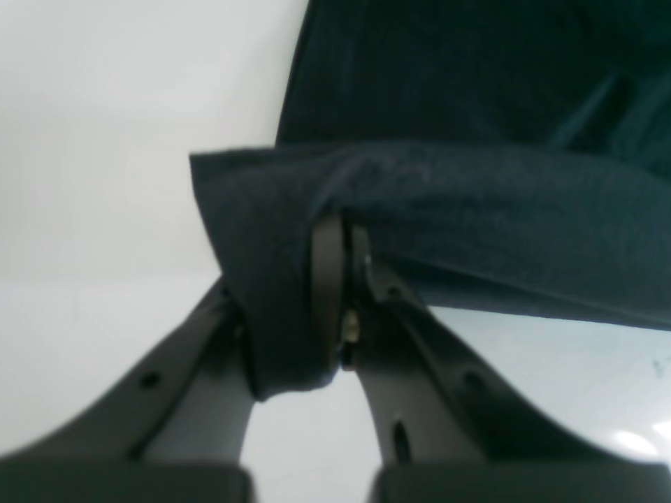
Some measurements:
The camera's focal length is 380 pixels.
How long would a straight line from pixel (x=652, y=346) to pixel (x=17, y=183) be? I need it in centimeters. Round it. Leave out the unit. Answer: 32
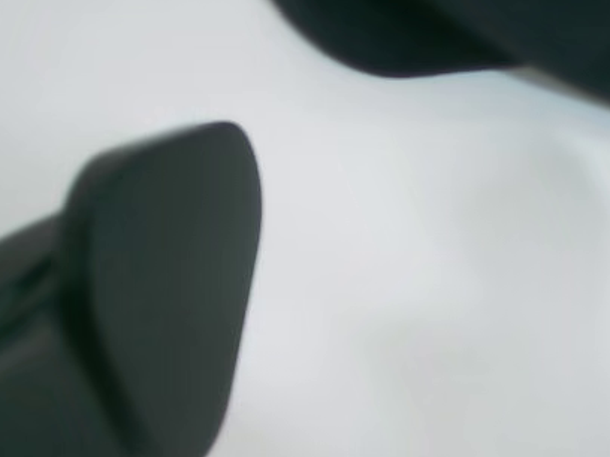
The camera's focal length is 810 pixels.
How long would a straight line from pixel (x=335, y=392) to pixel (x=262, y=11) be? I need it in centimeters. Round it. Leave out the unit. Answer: 9
